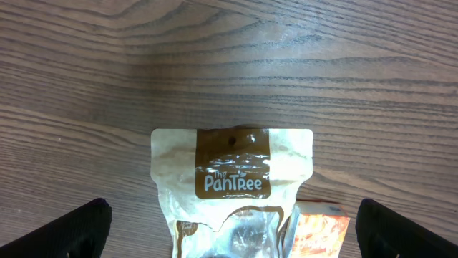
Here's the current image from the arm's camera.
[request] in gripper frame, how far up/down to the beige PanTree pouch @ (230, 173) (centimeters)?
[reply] down: 5.7 cm
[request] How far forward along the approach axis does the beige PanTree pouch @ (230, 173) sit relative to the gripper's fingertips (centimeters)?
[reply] 10.3 cm
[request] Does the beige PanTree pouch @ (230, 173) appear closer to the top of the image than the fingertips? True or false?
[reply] true
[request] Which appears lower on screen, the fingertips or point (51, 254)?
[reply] point (51, 254)
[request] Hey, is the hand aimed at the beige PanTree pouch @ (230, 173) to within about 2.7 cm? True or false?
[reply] false
